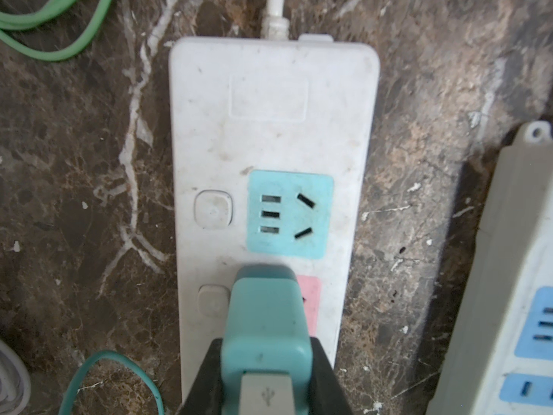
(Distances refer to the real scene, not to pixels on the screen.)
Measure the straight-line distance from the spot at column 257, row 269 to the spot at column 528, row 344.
approximately 12.4 cm
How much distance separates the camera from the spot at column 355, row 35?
approximately 11.5 cm
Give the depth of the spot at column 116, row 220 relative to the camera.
approximately 14.2 cm
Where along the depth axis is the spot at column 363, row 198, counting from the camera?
approximately 13.4 cm
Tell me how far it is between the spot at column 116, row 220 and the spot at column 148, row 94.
approximately 6.9 cm
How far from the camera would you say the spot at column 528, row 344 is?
approximately 11.9 cm
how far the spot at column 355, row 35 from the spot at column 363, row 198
approximately 7.0 cm
